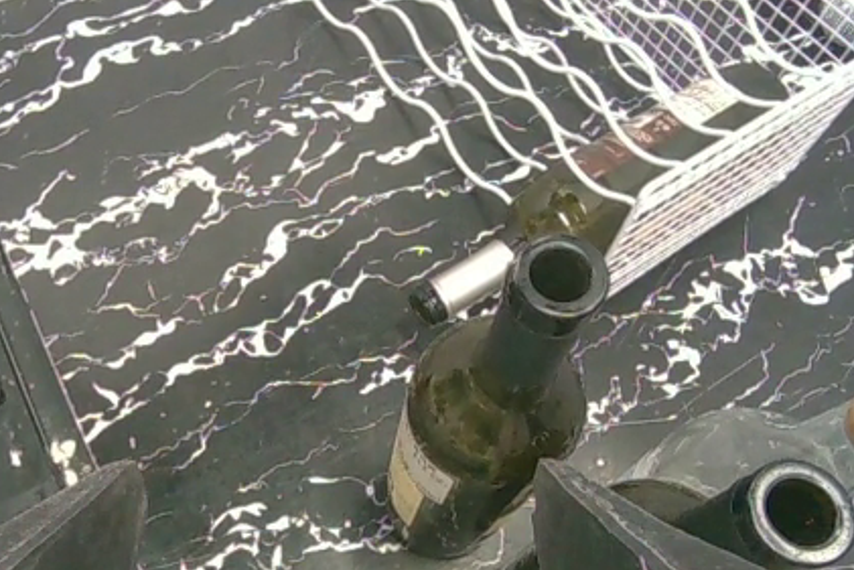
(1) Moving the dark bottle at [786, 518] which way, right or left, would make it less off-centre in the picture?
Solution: left
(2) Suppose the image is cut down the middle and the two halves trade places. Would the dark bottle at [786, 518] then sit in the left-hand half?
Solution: yes
